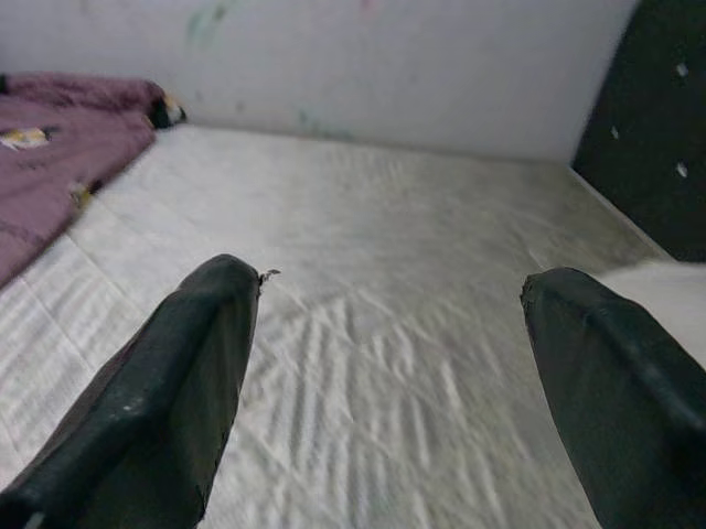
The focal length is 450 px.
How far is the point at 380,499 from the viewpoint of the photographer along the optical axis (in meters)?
0.464

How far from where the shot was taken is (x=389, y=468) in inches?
19.45

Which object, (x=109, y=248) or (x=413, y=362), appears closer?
(x=413, y=362)

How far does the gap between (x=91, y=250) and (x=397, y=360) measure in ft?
1.817

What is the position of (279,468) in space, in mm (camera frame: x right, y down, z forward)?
(-81, 225, 480)

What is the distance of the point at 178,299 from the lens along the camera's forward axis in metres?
0.074

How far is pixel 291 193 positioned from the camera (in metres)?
1.032

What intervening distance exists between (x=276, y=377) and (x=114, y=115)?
38.45 inches

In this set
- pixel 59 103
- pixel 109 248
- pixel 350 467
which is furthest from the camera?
pixel 59 103

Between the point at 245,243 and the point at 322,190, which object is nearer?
the point at 245,243

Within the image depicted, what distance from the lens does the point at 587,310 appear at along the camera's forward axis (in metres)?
0.077

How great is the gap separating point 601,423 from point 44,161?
3.782ft

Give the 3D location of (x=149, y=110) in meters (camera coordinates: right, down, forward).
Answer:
(-0.560, -0.406, 1.216)

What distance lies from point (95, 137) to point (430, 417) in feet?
3.387

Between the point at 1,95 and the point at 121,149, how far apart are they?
1.486 feet

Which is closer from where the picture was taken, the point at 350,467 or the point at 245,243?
the point at 350,467

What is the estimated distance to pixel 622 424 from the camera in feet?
0.221

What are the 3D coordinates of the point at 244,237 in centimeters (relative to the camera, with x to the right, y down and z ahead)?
(-21.0, -4.2, 85.2)

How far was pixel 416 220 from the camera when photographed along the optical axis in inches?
38.98

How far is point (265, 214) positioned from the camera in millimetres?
934

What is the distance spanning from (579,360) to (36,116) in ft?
4.591

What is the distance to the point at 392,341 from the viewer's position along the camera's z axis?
664mm

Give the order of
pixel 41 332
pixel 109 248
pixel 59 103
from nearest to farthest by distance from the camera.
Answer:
pixel 41 332
pixel 109 248
pixel 59 103
